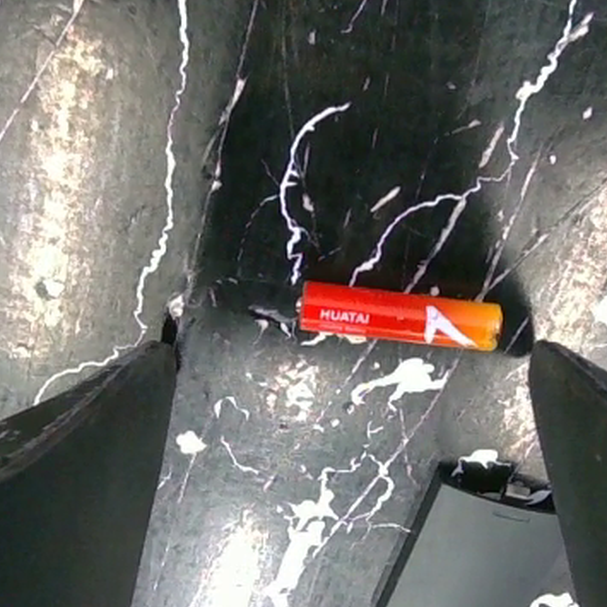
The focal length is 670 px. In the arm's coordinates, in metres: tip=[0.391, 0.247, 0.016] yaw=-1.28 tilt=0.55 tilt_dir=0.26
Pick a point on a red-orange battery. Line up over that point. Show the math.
Red-orange battery: at (334, 308)
Spot straight below the gripper: (354, 349)
Gap right in the picture ≈ -0.003 m
Gap up in the picture ≈ 0.014 m
Picture right, in the arm's axes = (cos(yaw), sin(yaw)) = (cos(-1.28), sin(-1.28)) = (0.287, -0.958)
Picture up, in the arm's axes = (-sin(yaw), cos(yaw)) = (0.958, 0.287)
Move = gap right × picture right + gap up × picture up = -0.003 × (0.287, -0.958) + 0.014 × (0.958, 0.287) = (0.013, 0.007) m
Target = tip + move = (0.391, 0.247) + (0.013, 0.007) = (0.404, 0.254) m
Length of the move = √(0.013² + 0.007²) = 0.015 m
Lined up to begin with (within 0.02 m)? 0.015 < 0.02, so yes
